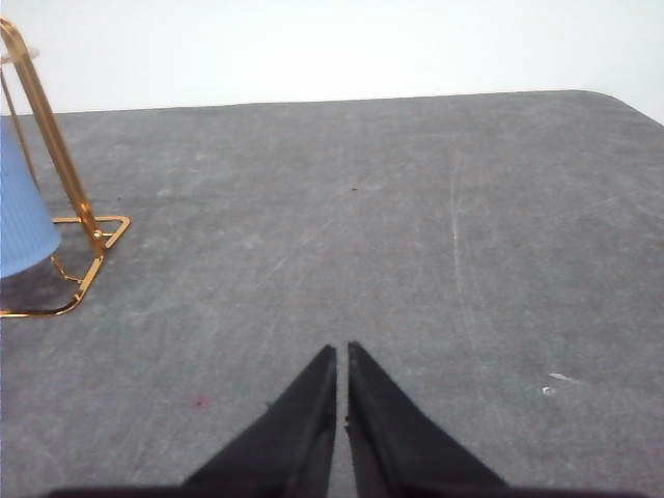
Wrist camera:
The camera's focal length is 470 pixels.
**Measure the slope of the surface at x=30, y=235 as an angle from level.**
~79 degrees

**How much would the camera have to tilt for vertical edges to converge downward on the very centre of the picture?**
~56 degrees

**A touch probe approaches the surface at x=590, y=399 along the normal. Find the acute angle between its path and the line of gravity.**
~0 degrees

